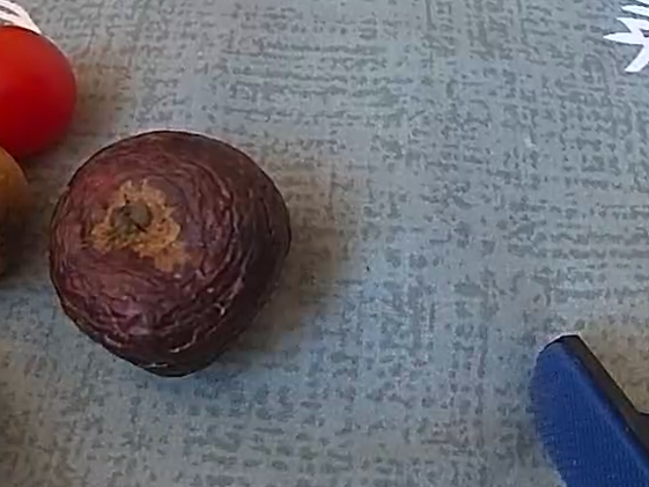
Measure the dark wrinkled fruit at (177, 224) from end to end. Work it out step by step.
Physical size ≈ 3.8 cm
Endpoints: (101, 345), (230, 143)
Size in the image = √((230 - 101)² + (345 - 143)²) = 240 px
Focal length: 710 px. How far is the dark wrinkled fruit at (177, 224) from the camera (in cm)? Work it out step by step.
Distance from the camera = focal length × physical size / size in the image = 710 × 3.8 / 240 = 11.2 cm
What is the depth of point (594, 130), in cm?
13.6
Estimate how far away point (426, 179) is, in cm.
13.2
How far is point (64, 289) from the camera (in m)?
0.108
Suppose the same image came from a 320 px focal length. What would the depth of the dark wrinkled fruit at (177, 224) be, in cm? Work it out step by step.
Distance from the camera = focal length × physical size / size in the image = 320 × 3.8 / 240 = 5.1 cm
